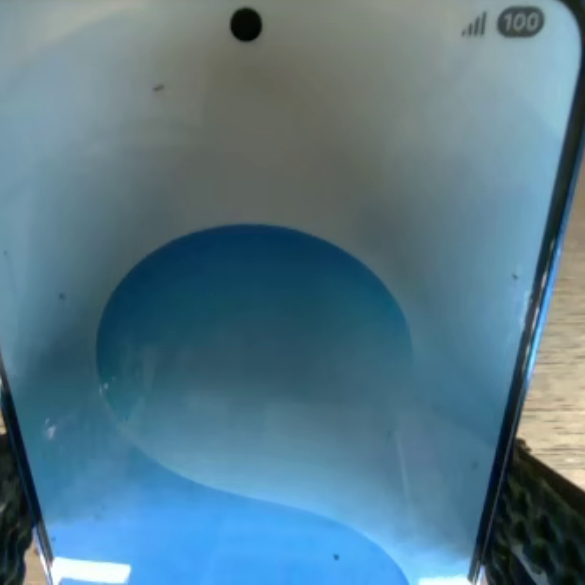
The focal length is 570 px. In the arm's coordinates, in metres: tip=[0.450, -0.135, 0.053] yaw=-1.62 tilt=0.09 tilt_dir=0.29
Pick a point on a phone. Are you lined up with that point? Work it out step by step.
Phone: at (260, 153)
Going straight down, the gripper lands at: (265, 472)
Gap right in the image ≈ -0.001 m
Gap up in the image ≈ 0.055 m
Image right, in the arm's axes = (cos(yaw), sin(yaw)) = (cos(-1.62), sin(-1.62)) = (-0.049, -0.999)
Image up, in the arm's axes = (-sin(yaw), cos(yaw)) = (0.999, -0.049)
Move = gap right × image right + gap up × image up = -0.001 × (-0.049, -0.999) + 0.055 × (0.999, -0.049) = (0.055, -0.002) m
Goal = tip + move = (0.450, -0.135) + (0.055, -0.002) = (0.505, -0.137) m
Distance to move = √(0.055² + (-0.002)²) = 0.055 m
Lined up (within 0.02 m)? 0.055 ≥ 0.02, so no
